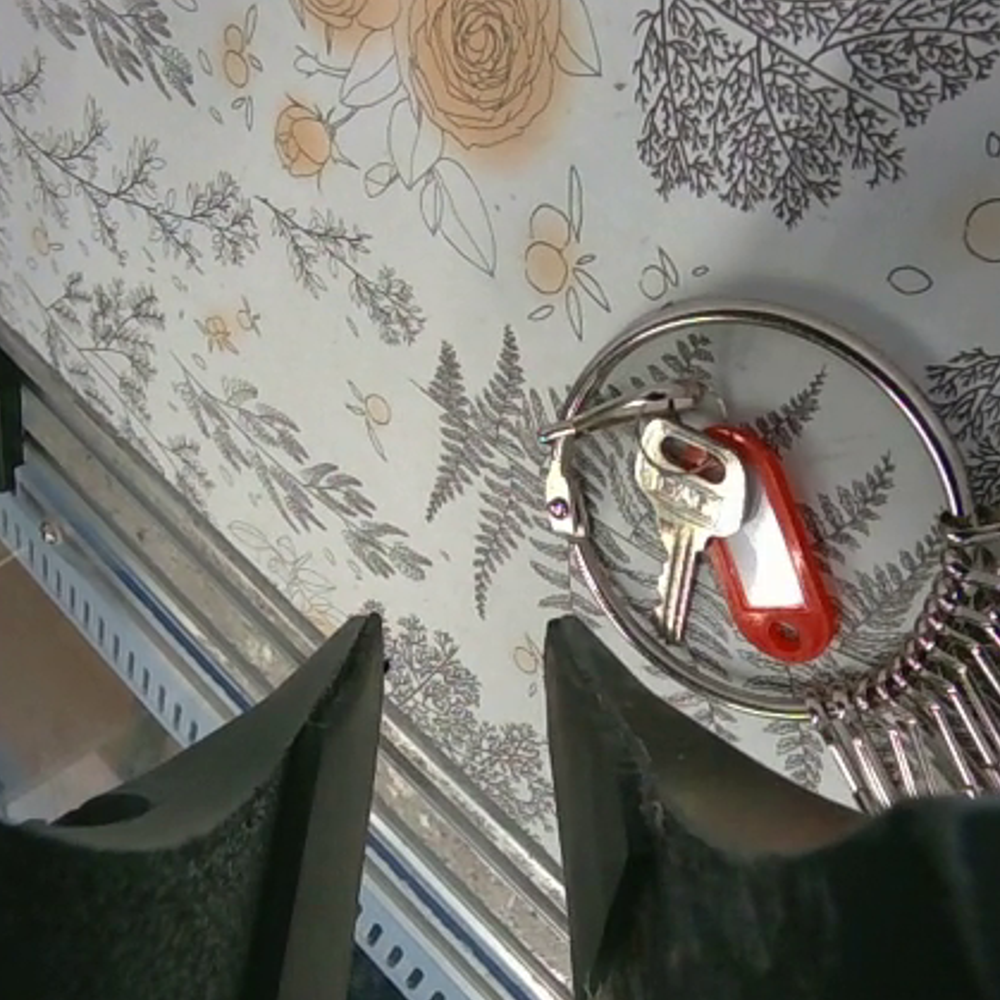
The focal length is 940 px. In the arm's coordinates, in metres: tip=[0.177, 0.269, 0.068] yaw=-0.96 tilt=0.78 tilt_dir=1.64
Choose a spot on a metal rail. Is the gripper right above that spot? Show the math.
Metal rail: pixel (461, 960)
Going straight down, the gripper lands at: (654, 501)
Offset right in the image ≈ -0.056 m
Offset up in the image ≈ -0.197 m
Image right, in the arm's axes = (cos(yaw), sin(yaw)) = (cos(-0.96), sin(-0.96)) = (0.574, -0.819)
Image up, in the arm's axes = (-sin(yaw), cos(yaw)) = (0.819, 0.574)
Move = offset right × image right + offset up × image up = -0.056 × (0.574, -0.819) + (-0.197) × (0.819, 0.574) = (-0.193, -0.067) m
New position = tip + move = (0.177, 0.269) + (-0.193, -0.067) = (-0.016, 0.202) m
Length of the move = √((-0.193)² + (-0.067)²) = 0.204 m
Lined up (within 0.02 m)? 0.204 ≥ 0.02, so no
